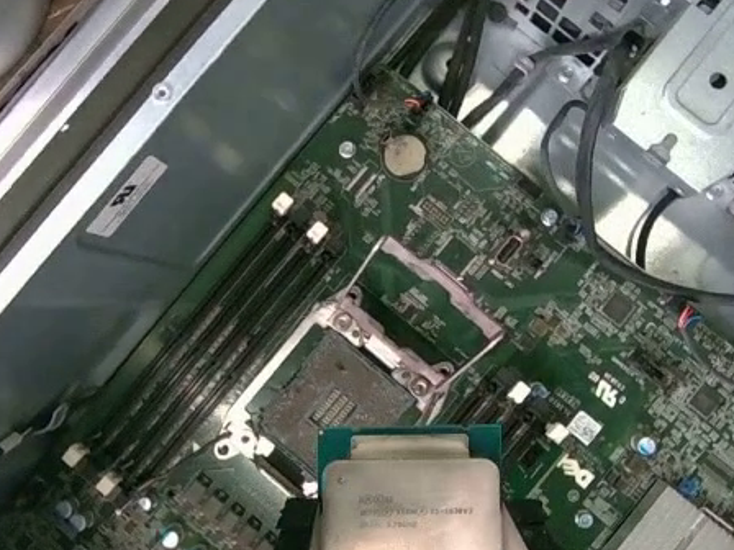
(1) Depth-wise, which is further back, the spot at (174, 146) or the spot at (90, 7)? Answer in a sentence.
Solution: Between the spot at (174, 146) and the spot at (90, 7), the object deeper in the scene is the spot at (90, 7).
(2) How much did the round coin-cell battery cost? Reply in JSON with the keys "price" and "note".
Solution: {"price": null, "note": "The photo can't show what the battery cost."}
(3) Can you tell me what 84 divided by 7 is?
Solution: 84 divided by 7 is 12.
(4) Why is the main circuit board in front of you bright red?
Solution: It isn't red; the main circuit board is green.
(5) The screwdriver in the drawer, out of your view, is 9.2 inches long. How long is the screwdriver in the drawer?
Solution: The screwdriver in the drawer is 9.2 inches long.
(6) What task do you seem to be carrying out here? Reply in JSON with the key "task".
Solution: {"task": "installing a processor into the open socket on a computer's circuit board"}
